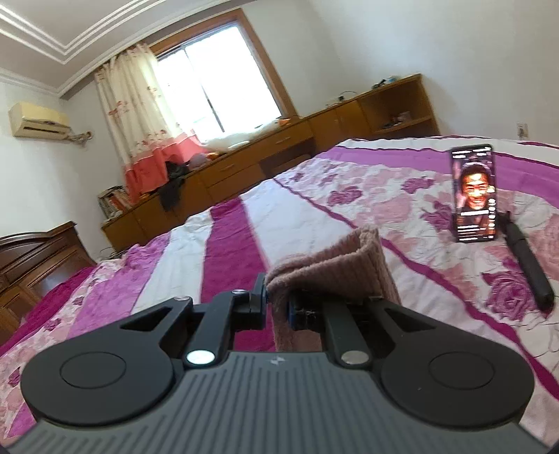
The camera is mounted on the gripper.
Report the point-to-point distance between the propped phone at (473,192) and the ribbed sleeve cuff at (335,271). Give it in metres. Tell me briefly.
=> It comes to 0.36m.
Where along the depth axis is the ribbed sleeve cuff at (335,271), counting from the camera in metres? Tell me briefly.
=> Looks like 0.09m.
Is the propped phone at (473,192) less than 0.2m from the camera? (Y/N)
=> N
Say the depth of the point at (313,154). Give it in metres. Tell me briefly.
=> Roughly 2.47m from the viewpoint.
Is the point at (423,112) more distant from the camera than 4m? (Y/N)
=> N
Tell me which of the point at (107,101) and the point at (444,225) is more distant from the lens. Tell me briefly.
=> That's the point at (107,101).
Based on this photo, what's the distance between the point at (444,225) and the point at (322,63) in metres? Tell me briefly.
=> They're about 2.88m apart.
